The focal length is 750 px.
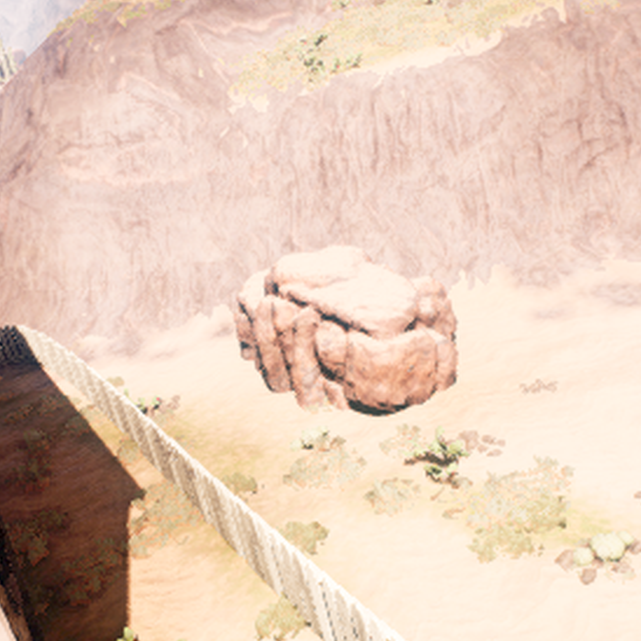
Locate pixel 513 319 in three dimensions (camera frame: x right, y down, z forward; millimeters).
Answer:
(3474, 21, 14220)

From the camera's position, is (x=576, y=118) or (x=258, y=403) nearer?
(x=258, y=403)

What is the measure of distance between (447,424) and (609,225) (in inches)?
277

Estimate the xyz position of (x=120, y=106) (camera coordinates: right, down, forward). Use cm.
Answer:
(-549, -575, 2021)

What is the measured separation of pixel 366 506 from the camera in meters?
9.40

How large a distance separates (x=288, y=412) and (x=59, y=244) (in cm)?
1094

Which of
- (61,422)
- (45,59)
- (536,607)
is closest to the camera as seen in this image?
(536,607)

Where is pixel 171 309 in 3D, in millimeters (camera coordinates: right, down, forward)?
(-3727, -229, 18235)

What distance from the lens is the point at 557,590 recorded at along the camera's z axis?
7423mm

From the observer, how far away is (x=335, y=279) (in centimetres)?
1293

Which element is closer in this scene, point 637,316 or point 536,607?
point 536,607

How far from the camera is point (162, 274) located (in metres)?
18.9

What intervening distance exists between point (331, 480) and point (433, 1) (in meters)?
15.4

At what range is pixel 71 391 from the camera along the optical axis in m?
15.6

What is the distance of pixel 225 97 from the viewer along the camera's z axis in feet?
67.9

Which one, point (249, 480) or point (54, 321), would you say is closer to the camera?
point (249, 480)

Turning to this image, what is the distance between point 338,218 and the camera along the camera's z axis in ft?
57.2

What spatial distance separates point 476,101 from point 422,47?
2.72 metres

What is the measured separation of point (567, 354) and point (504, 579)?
5.49 meters

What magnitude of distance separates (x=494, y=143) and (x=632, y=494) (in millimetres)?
9692

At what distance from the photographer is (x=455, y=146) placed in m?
16.8

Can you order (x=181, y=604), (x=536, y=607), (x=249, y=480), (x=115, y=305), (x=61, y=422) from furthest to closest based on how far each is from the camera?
(x=115, y=305)
(x=61, y=422)
(x=249, y=480)
(x=181, y=604)
(x=536, y=607)

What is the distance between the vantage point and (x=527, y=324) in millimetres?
13869
